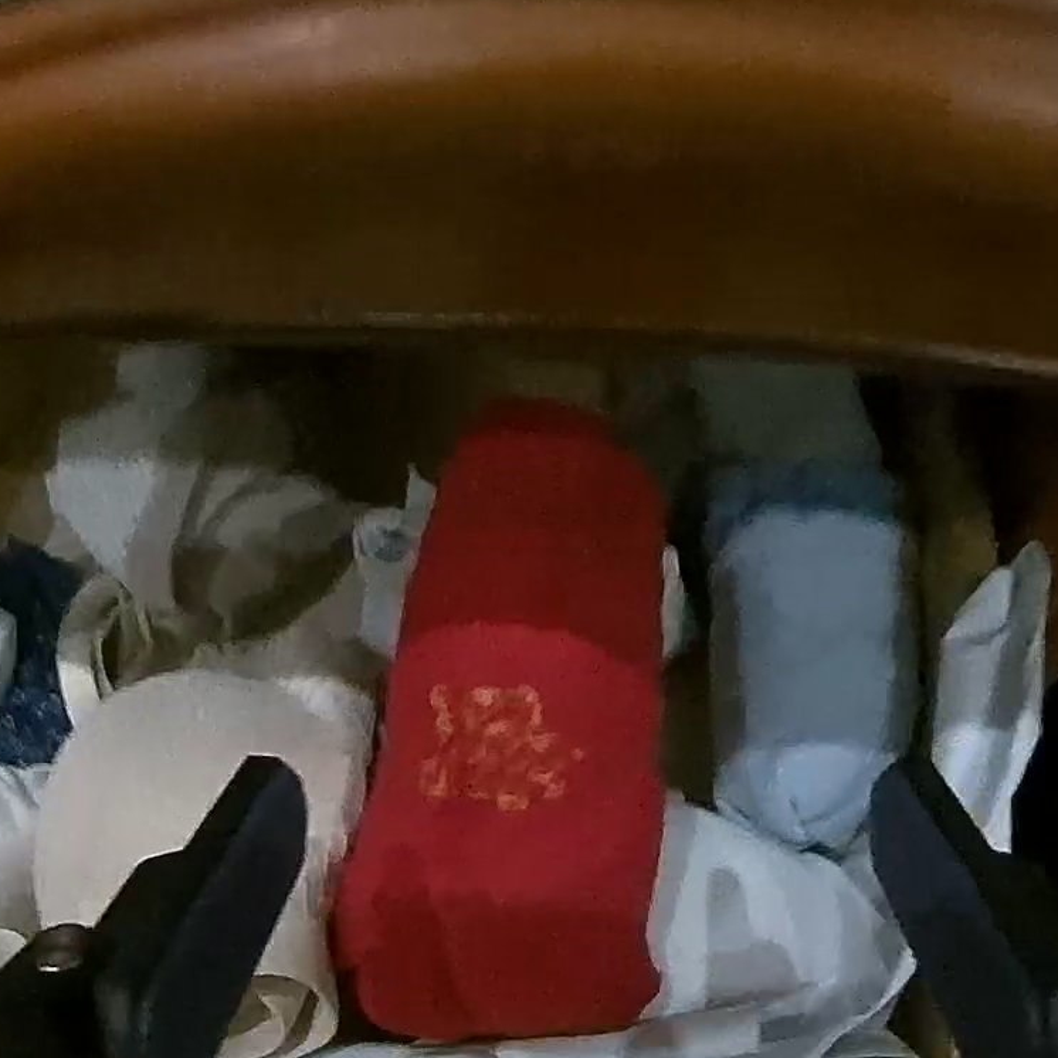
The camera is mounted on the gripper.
To grasp the garment at x=501, y=868, the gripper must open about 0.052 meters.
The distance from the camera to the garment at x=501, y=868 is 0.145 meters.
